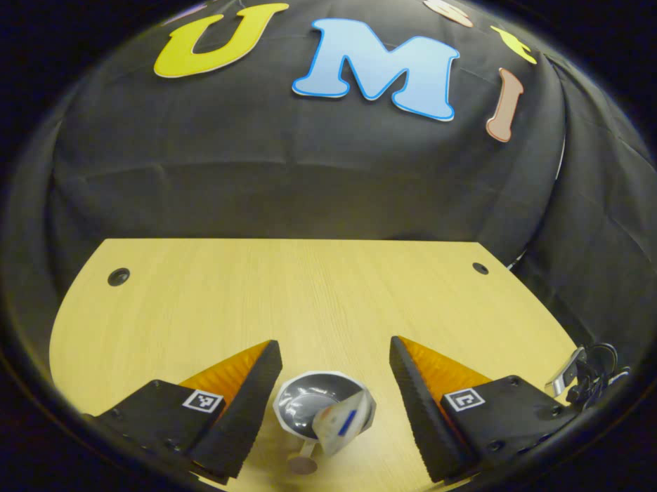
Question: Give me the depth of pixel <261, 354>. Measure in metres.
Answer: About 0.114 m

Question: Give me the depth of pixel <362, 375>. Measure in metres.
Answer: About 0.269 m

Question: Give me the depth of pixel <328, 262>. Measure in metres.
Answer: About 0.478 m

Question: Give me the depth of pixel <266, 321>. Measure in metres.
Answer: About 0.334 m

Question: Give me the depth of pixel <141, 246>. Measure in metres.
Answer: About 0.398 m

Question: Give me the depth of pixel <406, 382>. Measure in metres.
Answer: About 0.092 m

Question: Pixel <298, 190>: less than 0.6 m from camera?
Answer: Yes

